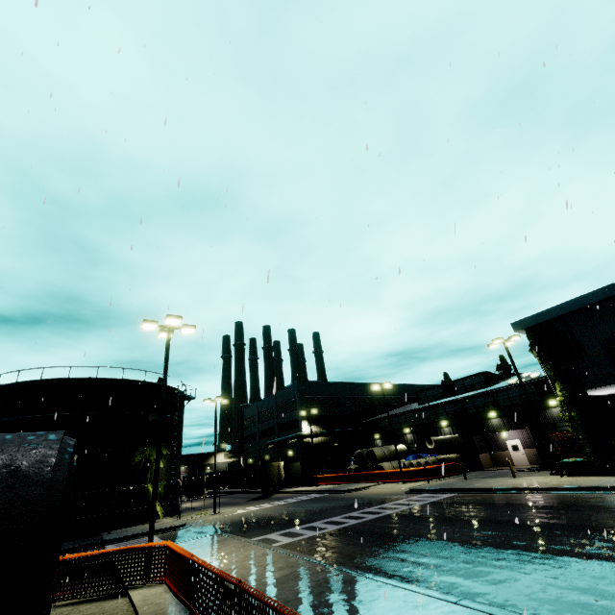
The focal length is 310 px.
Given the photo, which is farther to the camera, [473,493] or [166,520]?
[166,520]

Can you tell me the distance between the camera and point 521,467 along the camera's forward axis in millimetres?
30656

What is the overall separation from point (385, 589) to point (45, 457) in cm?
820

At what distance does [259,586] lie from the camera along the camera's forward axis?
8.62 metres

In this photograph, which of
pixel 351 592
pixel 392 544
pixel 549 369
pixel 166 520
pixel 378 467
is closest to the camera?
pixel 351 592

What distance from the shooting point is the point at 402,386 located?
62.7 m

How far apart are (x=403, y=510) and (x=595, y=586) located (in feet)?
41.9

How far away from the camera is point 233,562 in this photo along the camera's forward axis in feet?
37.0

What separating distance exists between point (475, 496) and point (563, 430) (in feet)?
51.5

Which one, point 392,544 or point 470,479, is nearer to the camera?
point 392,544

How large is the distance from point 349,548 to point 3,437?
13.1 m

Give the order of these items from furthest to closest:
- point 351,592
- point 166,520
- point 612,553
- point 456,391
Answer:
1. point 456,391
2. point 166,520
3. point 612,553
4. point 351,592

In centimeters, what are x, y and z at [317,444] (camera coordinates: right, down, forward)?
(155, 2097, 4709)

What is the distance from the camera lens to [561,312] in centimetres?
2139

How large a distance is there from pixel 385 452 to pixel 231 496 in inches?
1033

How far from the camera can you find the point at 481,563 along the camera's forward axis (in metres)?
8.87

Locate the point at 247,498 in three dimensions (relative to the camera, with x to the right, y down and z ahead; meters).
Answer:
(-7.90, 25.08, 40.44)

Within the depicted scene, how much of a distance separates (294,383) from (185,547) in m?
36.3

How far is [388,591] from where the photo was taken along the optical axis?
7246 millimetres

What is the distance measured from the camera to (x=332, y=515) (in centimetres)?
1969

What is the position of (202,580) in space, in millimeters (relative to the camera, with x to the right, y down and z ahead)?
(-2481, 6446, 7250)

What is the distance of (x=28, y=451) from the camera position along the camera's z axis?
294 cm

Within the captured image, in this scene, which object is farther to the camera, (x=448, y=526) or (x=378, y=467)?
(x=378, y=467)
